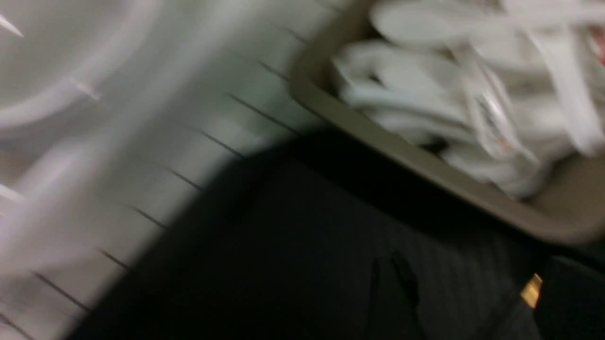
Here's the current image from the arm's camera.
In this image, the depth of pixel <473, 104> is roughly 11 inches.
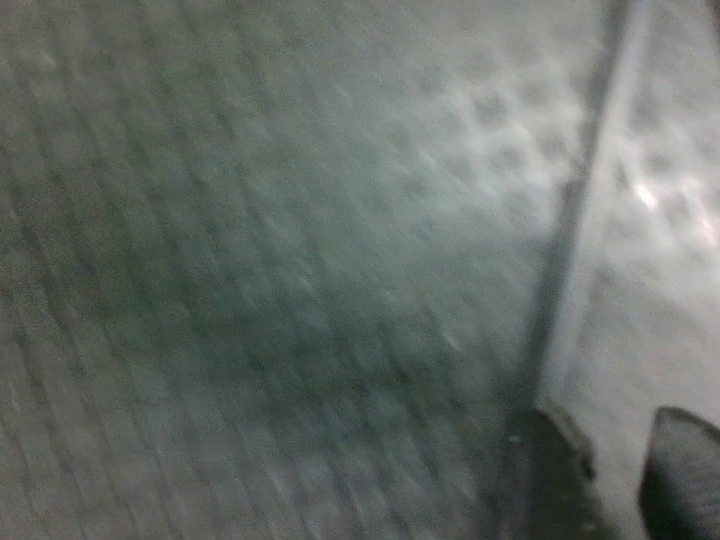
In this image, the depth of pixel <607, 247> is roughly 6 inches.
